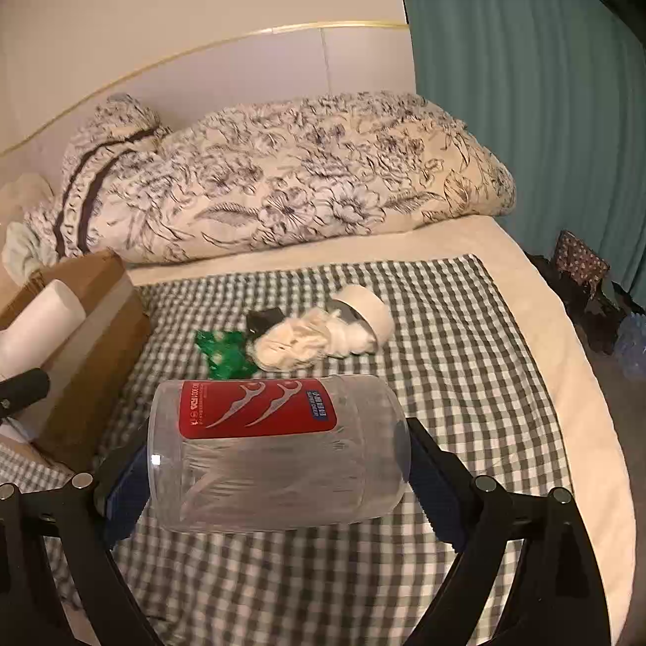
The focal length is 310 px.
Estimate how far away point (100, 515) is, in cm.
6.0
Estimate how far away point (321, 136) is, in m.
0.624
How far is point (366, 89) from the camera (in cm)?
85.1
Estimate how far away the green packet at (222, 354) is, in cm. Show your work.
Physical size ≈ 4.9 cm
Opposite edges: (208, 360), (245, 345)
Apparent size = √((245 − 208)² + (360 − 345)²) = 40 px
Depth = focal length × physical size / apparent size = 310 × 4.9 / 40 = 38.0 cm
